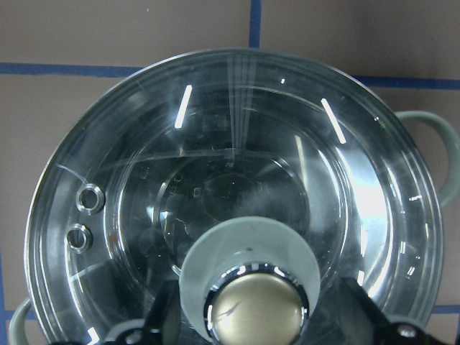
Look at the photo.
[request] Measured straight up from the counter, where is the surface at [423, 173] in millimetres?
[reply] 132
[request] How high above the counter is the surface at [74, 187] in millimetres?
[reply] 127
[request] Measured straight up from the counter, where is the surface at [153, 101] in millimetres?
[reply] 124
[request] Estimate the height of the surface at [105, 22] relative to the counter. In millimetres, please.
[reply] 0
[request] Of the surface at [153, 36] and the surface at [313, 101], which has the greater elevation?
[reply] surface at [313, 101]
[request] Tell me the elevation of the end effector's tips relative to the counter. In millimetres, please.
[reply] 169
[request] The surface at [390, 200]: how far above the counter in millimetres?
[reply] 121
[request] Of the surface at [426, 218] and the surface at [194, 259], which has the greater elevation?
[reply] surface at [194, 259]
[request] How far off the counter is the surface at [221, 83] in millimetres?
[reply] 118
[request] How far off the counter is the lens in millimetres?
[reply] 318
